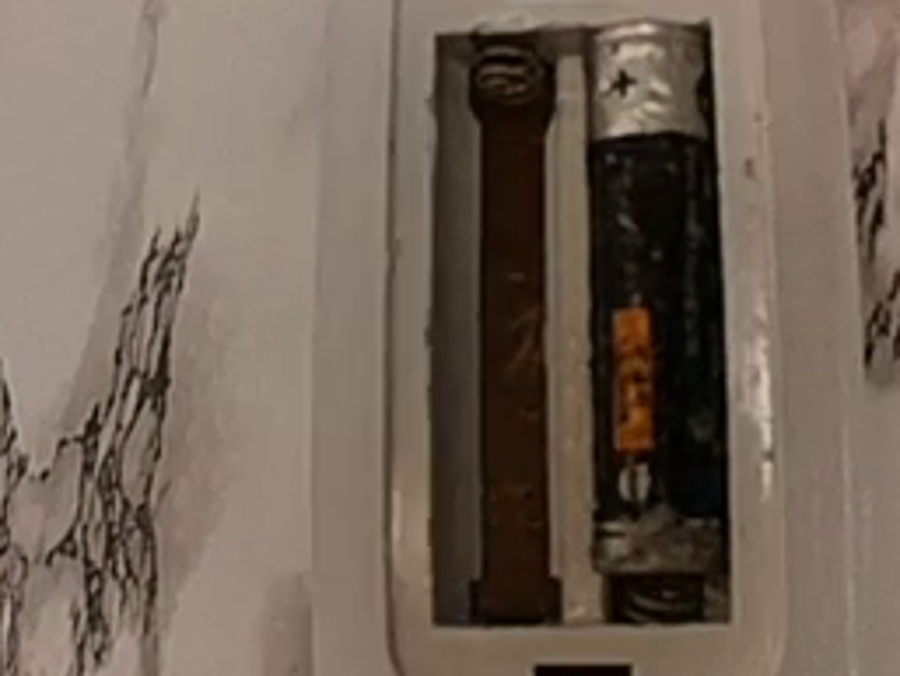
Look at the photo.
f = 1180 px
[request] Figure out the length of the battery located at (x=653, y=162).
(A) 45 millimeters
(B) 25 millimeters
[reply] A
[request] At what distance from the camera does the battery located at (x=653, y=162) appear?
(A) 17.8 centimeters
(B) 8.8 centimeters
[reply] B
